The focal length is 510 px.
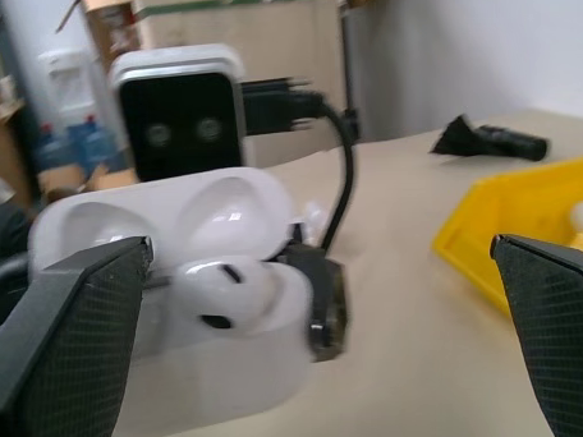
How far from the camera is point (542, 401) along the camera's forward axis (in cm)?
8.3

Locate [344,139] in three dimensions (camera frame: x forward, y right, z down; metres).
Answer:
(0.226, 0.024, -0.035)

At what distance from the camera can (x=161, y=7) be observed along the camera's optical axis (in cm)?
103.5

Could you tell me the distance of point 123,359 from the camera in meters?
0.087

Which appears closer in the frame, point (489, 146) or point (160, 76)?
point (160, 76)

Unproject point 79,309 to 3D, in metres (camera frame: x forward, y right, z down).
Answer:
(0.070, -0.029, 0.013)

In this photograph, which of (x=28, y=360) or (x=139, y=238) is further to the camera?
(x=139, y=238)

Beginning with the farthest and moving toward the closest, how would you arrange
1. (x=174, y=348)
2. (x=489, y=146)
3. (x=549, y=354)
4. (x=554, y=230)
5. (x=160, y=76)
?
(x=489, y=146) → (x=554, y=230) → (x=160, y=76) → (x=174, y=348) → (x=549, y=354)

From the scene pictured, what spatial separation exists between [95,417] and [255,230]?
0.299ft

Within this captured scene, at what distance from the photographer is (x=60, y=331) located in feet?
0.211

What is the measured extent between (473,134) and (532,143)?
79 millimetres

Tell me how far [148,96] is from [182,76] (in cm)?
1.4

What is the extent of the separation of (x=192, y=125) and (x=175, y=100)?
0.011 m

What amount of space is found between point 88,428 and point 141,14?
1.097 metres

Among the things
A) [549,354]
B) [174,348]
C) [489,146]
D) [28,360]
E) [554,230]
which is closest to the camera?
[28,360]

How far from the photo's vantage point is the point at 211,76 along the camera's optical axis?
18.0 cm

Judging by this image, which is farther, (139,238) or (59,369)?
(139,238)

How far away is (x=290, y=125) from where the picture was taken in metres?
0.206

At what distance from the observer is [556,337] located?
78 millimetres

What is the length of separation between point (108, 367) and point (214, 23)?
1.104 m

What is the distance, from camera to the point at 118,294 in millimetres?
85

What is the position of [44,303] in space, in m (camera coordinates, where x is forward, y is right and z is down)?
(0.068, -0.033, 0.011)

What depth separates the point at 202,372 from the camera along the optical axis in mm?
114
